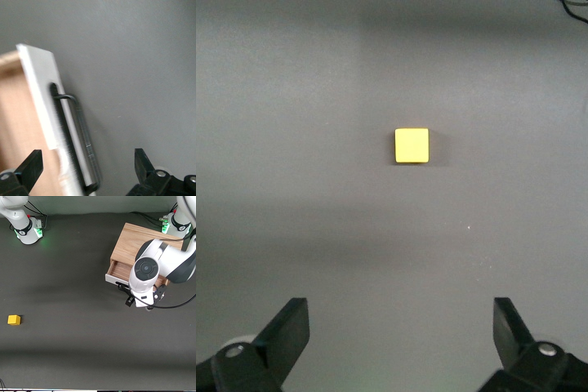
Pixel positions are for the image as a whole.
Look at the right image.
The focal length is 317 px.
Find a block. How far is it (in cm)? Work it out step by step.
Location: (412, 146)
Endpoints: (412, 127), (412, 163)
Span in pixels = 163 - 127 = 36 px
True span ≈ 5.2 cm
Distance = focal length × true span / span in pixels = 317 × 5.2 / 36 = 45.8 cm
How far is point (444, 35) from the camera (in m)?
0.48
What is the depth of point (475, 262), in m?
0.56
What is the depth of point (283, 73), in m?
0.50
